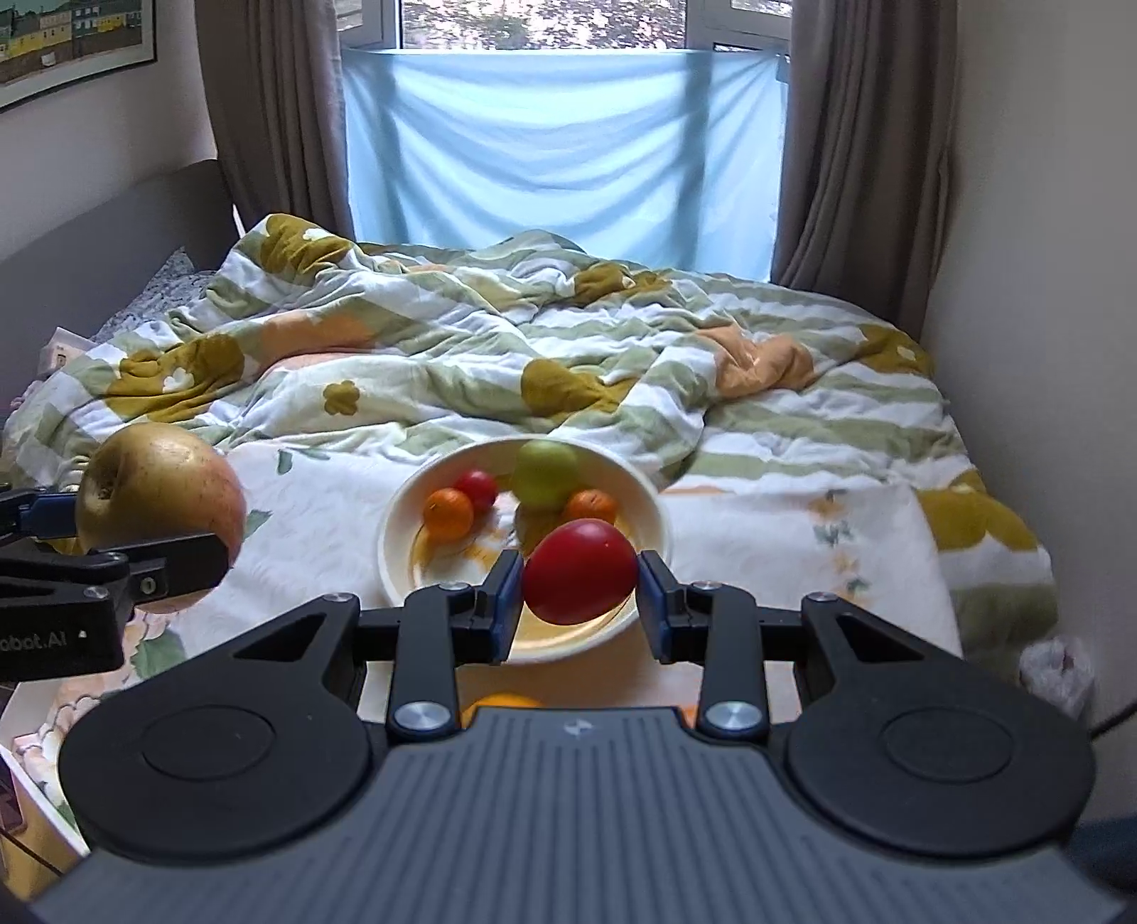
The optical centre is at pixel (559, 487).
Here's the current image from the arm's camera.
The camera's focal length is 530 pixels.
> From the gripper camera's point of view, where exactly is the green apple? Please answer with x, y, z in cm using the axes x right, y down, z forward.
(-1.9, 2.3, 36.7)
